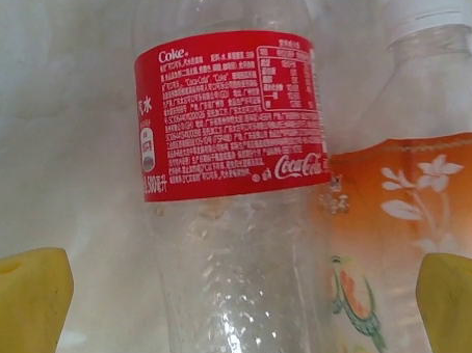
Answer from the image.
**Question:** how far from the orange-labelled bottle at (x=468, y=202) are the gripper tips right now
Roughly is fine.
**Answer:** 6 cm

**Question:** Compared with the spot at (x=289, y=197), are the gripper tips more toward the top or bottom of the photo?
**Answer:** bottom

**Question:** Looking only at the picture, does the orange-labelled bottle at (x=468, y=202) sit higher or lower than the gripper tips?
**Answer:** higher

